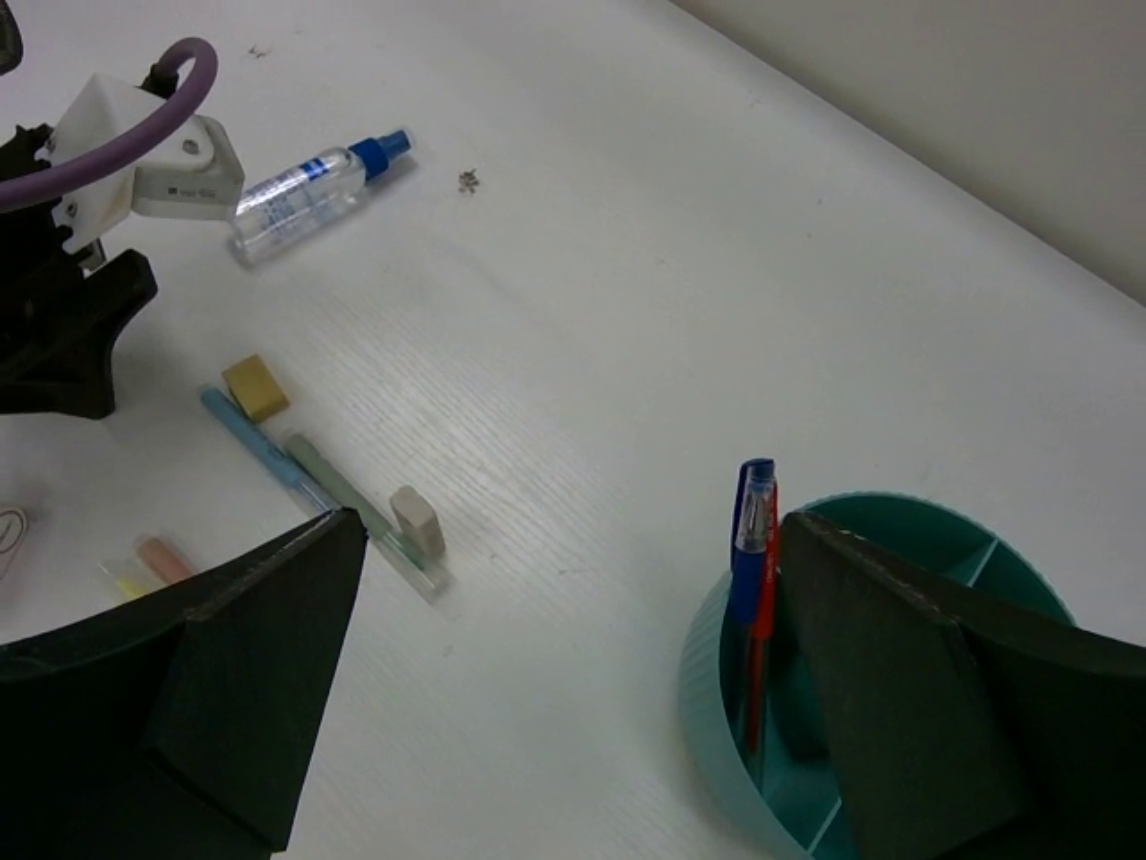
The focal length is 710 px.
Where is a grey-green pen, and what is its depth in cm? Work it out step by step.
Position in the image: (427, 581)
Opposite edges: (289, 438), (441, 590)
Apparent size = √((441 − 289)² + (590 − 438)²) = 215 px
Real size ≈ 11.5 cm
Distance = focal length × real size ÷ apparent size = 710 × 11.5 ÷ 215 = 38.0 cm
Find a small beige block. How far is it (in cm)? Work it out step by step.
Position in the image: (256, 393)
Opposite edges: (237, 363), (271, 414)
Apparent size = √((271 − 237)² + (414 − 363)²) = 61 px
Real size ≈ 3.5 cm
Distance = focal length × real size ÷ apparent size = 710 × 3.5 ÷ 61 = 40.7 cm
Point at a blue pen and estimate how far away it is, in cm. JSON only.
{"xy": [289, 473], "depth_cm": 36.3}
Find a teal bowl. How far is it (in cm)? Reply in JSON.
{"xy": [797, 756], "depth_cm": 30.1}
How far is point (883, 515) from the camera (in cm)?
29.8
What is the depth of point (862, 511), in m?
0.30
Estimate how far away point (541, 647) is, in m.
0.34
